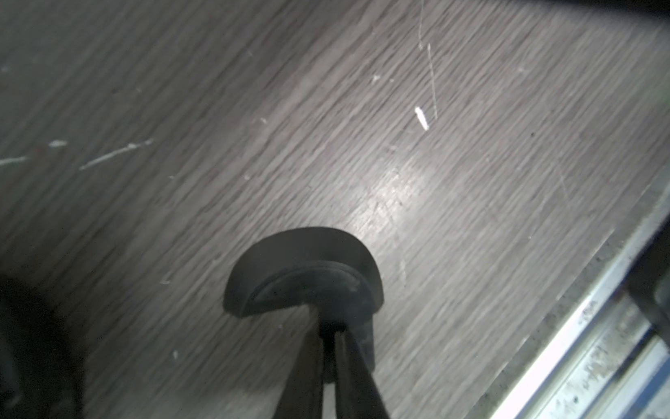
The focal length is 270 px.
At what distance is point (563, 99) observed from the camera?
0.101m

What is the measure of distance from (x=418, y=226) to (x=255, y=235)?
0.055 meters

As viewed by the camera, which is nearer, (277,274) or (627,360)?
(277,274)

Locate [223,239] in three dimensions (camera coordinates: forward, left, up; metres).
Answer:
(0.082, 0.034, -0.008)

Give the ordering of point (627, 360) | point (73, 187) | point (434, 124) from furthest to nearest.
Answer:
point (627, 360) → point (434, 124) → point (73, 187)

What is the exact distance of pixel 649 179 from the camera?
0.117 metres

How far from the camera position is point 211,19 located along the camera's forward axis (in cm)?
7.2

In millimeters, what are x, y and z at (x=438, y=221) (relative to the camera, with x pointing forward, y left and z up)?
(98, -36, -4)

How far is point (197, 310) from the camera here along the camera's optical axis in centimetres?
8.4

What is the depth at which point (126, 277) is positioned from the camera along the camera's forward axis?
78 mm

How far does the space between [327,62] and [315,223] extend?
4.6 centimetres

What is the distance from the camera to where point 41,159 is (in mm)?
69

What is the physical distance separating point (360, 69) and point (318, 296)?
0.068 meters

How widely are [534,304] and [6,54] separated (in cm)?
18.3

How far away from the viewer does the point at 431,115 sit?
0.298 ft

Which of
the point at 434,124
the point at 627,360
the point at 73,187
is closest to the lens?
the point at 73,187

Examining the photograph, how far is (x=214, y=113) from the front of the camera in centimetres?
7.6

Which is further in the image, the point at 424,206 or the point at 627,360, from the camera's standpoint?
the point at 627,360

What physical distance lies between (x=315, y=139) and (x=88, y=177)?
0.064 metres

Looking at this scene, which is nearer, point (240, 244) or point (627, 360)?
point (240, 244)

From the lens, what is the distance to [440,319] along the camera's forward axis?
105mm

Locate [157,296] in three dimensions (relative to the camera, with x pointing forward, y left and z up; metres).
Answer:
(0.081, 0.053, -0.024)

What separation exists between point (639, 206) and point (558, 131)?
0.174 feet
